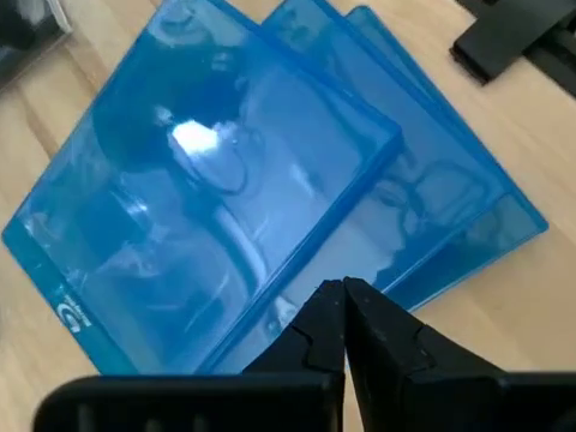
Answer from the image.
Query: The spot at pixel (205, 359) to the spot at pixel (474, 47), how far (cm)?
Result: 19.4 cm.
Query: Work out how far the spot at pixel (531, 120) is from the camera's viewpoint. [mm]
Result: 177 mm.
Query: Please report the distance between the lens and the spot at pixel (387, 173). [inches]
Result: 6.8 in.
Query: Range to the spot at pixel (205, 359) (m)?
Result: 0.179 m.
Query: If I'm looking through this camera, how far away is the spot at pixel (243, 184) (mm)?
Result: 181 mm.
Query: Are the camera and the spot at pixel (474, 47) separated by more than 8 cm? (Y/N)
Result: Y.
